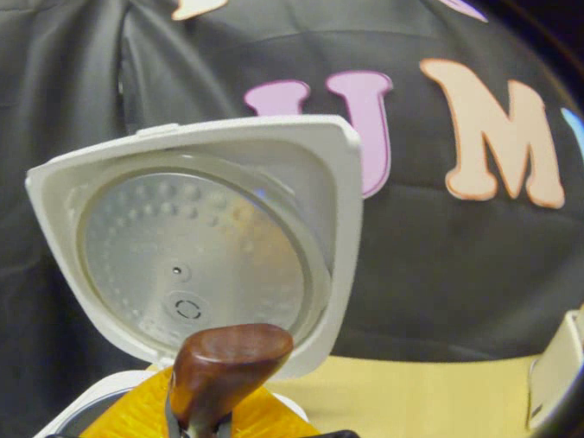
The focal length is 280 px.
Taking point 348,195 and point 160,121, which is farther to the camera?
point 160,121

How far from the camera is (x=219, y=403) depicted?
2.83 inches

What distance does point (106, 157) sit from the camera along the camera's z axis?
115 mm

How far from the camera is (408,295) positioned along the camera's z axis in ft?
1.780

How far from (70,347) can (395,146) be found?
82.0 centimetres

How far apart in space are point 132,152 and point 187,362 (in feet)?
0.356

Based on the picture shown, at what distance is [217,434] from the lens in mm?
67

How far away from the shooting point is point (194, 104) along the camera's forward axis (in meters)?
0.587

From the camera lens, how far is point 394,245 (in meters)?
0.538

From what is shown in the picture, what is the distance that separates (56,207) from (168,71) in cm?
62.2

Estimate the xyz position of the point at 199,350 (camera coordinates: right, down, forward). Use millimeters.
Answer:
(-24, 42, 68)

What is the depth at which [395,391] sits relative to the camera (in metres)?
0.362

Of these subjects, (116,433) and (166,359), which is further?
(166,359)

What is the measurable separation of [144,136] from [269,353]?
0.116 meters

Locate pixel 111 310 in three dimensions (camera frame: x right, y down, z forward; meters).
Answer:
(-0.139, 0.082, 0.175)

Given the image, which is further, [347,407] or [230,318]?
[347,407]

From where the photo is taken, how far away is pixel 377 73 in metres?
0.470

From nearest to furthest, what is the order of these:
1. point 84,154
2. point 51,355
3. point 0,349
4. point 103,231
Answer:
point 84,154 < point 103,231 < point 0,349 < point 51,355

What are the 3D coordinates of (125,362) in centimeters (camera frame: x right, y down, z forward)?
(-40.2, 42.1, 53.2)

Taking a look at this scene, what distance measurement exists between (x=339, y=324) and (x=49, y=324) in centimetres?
56.0

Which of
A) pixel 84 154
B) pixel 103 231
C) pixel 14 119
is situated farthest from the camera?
pixel 14 119

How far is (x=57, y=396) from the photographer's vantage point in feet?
1.040

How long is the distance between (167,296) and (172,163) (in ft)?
0.329
